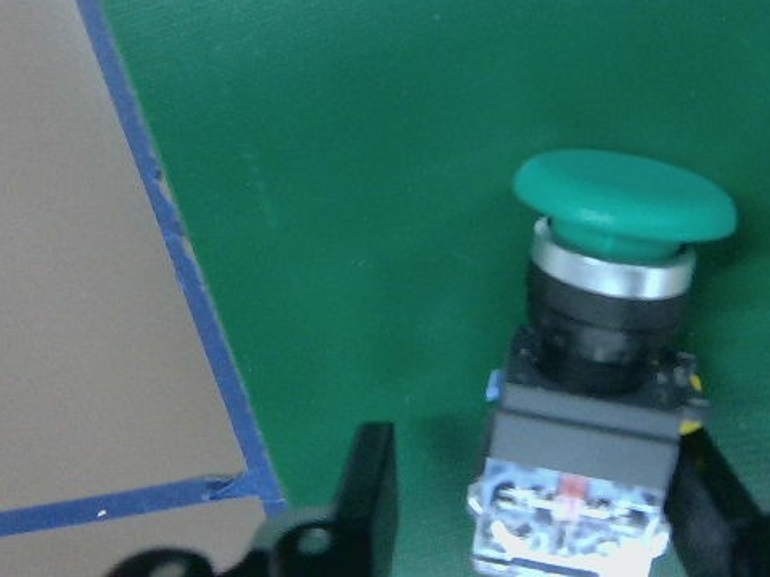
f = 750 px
Measure longest side of the green button located at (622, 208). (in centimetres) Round it.

4 centimeters

